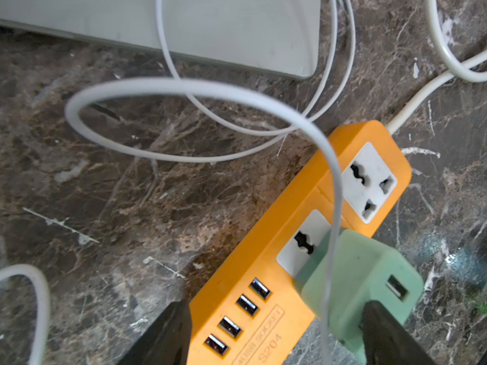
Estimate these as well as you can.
The sideways correction needed to align the end effector with the orange power strip @ 337,142 is 4.0cm to the right.
The pale green adapter @ 357,282 is located 3.6cm from the end effector's fingertips.
To bring the jaws onto the orange power strip @ 337,142 vertically in the wrist view, the gripper should travel 3.1cm up.
